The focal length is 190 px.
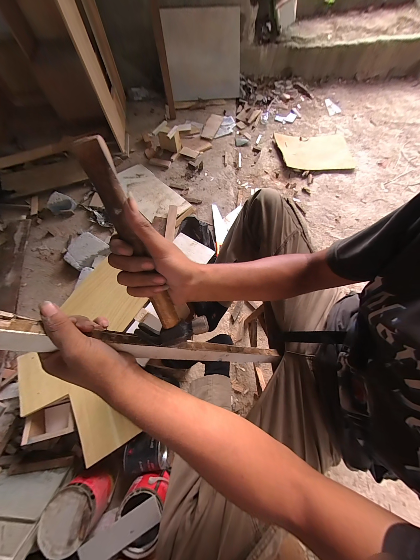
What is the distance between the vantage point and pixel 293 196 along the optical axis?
128.7 centimetres

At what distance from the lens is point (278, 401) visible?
1.286 feet

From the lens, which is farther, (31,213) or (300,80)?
(300,80)

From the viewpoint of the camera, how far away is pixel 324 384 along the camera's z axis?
362 millimetres

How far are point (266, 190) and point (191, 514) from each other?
70.9 cm

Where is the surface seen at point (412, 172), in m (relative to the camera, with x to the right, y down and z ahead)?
(1.452, -0.770, 1.353)

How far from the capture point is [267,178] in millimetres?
1337

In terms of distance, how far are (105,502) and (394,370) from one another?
0.972m

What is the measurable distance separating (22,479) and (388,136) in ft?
9.657

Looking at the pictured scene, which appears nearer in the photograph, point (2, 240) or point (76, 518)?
point (76, 518)

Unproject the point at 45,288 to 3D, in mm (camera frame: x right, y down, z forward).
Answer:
(-893, 46, 1022)

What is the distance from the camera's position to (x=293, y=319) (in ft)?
1.451

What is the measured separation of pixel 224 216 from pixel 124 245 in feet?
3.462

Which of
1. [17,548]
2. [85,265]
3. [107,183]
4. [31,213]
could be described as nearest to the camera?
[107,183]

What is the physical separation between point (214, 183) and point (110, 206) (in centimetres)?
122.1

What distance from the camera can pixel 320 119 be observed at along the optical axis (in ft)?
5.244

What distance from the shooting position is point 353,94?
5.336 feet

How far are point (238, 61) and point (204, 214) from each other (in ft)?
4.672

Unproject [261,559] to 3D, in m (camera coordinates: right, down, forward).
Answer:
(0.079, 0.427, 0.287)

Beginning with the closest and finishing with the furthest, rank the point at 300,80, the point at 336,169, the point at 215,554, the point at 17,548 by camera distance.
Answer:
1. the point at 215,554
2. the point at 17,548
3. the point at 336,169
4. the point at 300,80

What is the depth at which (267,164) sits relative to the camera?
138.9cm

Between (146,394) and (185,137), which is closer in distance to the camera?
(146,394)

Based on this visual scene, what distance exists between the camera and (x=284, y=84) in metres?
1.680
